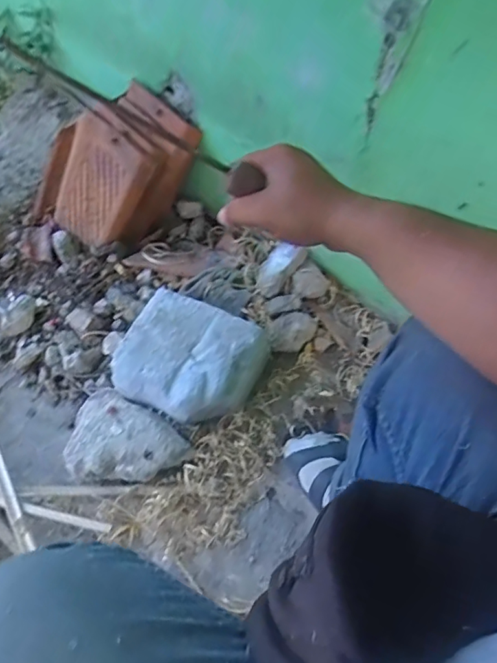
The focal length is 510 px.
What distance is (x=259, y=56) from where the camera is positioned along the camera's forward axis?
0.756m

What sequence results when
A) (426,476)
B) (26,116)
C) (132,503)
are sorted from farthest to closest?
(26,116) → (132,503) → (426,476)

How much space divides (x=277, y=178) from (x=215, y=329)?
1.490 ft

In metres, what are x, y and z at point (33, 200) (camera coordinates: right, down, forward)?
(-0.458, -0.279, 1.095)

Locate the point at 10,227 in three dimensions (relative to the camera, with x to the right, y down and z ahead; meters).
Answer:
(-0.491, -0.214, 1.061)

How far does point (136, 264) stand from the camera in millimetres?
1014

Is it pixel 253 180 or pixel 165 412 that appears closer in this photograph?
pixel 253 180

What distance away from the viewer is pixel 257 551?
2.465 ft

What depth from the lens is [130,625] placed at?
13.58 inches

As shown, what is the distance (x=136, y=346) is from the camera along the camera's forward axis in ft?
2.827

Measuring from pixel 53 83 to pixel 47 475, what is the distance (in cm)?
88.1

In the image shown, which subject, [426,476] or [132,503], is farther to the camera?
[132,503]

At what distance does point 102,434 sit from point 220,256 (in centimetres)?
41.0

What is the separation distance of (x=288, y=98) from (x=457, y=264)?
0.517 meters

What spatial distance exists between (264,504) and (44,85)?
105.6 cm

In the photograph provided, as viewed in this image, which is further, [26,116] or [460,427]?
[26,116]

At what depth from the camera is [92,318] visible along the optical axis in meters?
0.950

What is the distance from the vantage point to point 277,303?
3.126 feet

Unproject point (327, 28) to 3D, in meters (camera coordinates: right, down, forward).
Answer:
(0.095, -0.364, 0.618)

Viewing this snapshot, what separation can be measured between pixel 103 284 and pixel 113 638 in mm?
755

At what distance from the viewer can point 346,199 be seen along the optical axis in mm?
409

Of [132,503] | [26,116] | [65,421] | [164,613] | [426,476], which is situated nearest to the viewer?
[164,613]

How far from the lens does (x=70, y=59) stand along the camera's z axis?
1.081 meters
